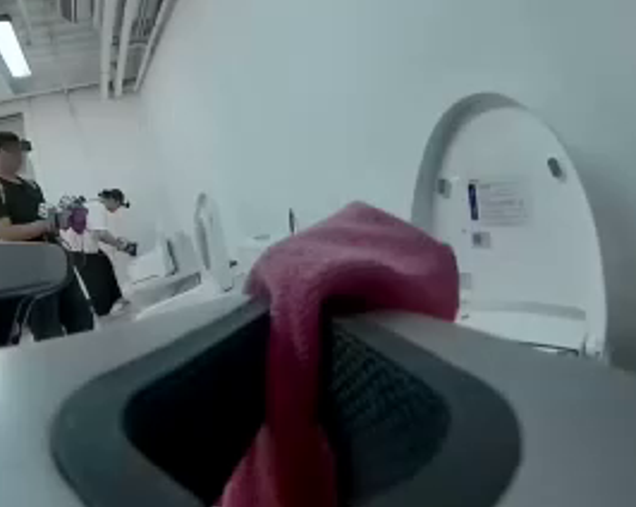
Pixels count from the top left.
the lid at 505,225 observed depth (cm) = 72
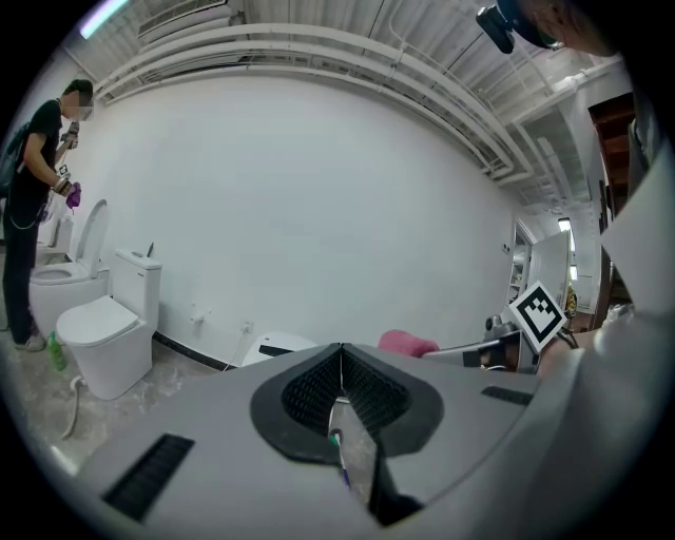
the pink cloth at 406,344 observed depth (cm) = 20
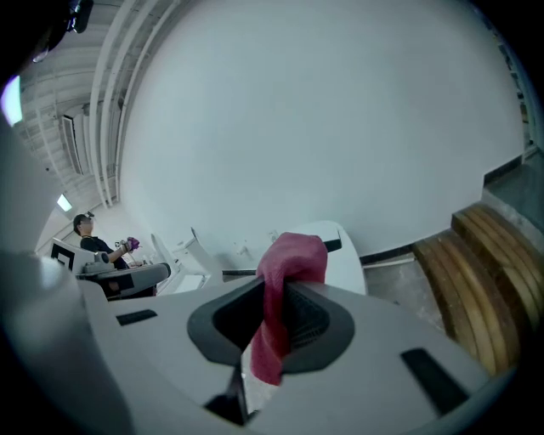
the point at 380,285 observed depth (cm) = 59
